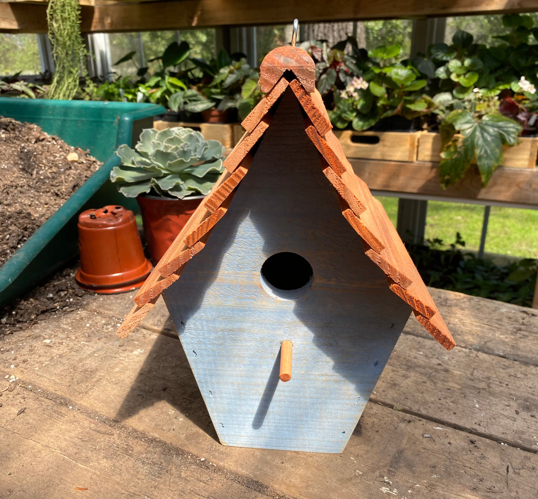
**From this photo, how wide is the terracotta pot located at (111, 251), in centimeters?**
9.3 cm

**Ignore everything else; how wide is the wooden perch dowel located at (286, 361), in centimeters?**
0.8 cm

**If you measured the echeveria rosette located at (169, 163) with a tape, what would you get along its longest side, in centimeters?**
12.8 cm

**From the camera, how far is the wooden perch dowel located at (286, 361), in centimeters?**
55.6 cm

